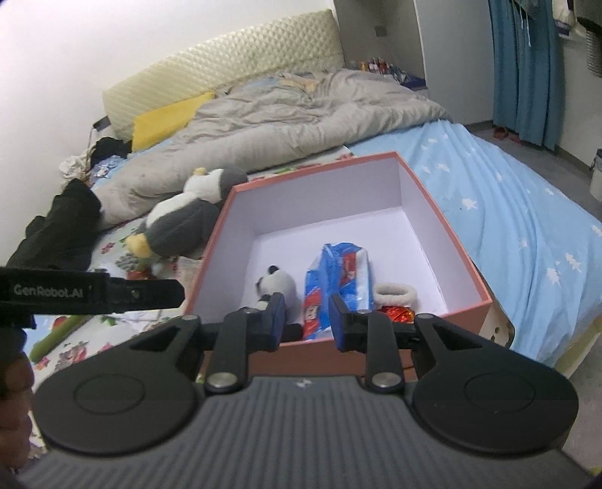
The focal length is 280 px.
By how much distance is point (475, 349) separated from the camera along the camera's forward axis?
0.066 m

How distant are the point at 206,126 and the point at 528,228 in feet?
3.805

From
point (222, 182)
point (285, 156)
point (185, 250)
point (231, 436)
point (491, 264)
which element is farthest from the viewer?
point (285, 156)

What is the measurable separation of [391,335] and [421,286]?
32.0cm

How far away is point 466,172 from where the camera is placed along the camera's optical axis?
0.557m

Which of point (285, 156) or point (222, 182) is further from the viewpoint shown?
point (285, 156)

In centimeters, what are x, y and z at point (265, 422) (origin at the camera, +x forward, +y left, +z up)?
(4.8, 0.8, -3.8)

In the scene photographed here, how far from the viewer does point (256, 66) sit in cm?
170.7

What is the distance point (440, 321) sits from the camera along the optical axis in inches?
3.53

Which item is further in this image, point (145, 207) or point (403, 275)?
point (145, 207)

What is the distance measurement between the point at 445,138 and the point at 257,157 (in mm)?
548

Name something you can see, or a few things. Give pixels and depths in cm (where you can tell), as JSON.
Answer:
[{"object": "grey quilt", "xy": [282, 124]}, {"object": "bed", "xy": [527, 225], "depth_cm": 37.1}, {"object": "white fluffy ring", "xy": [395, 293]}, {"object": "red shiny packet", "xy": [398, 312], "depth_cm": 32.2}]

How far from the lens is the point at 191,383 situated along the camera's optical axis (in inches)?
2.23

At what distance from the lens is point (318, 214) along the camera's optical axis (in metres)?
0.538

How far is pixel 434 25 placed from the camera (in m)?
1.321

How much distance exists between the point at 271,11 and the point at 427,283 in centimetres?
211.3

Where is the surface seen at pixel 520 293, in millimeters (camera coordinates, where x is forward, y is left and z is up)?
(292, -292, -79)

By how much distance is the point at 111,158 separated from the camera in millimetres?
1597
